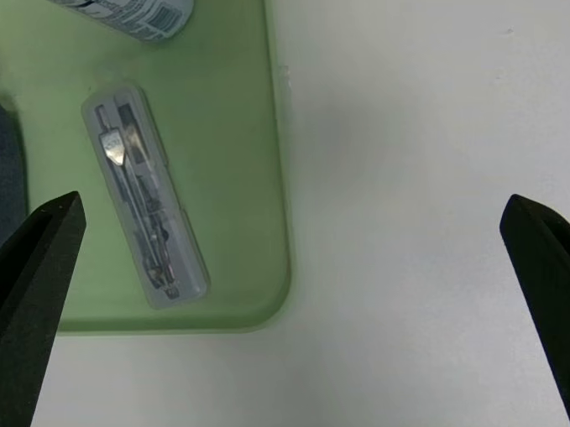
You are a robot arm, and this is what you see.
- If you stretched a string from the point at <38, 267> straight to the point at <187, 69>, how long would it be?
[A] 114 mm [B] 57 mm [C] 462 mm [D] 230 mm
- D
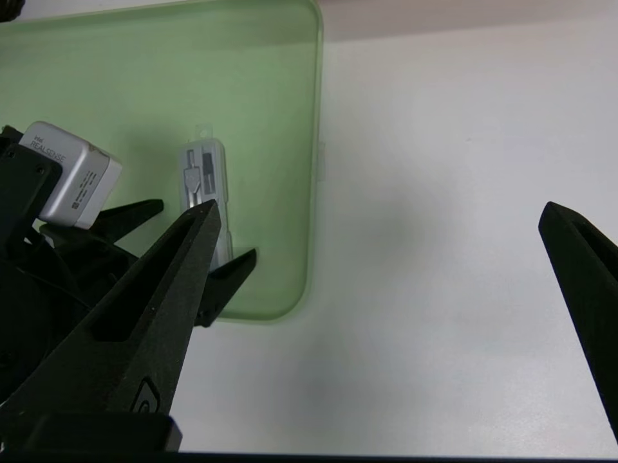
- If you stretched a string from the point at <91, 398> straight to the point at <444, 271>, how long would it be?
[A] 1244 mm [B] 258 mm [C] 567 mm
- B
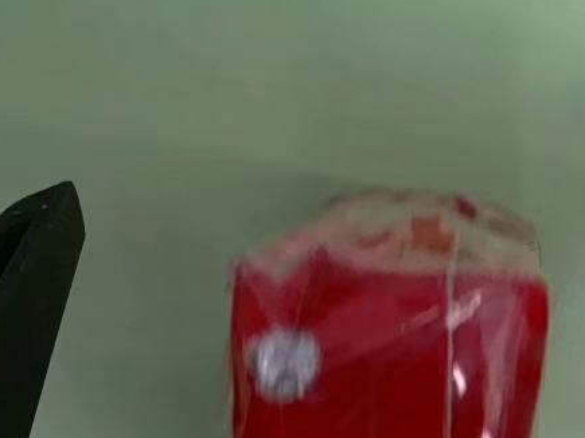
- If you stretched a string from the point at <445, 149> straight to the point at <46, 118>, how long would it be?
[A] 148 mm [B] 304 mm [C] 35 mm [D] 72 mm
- D
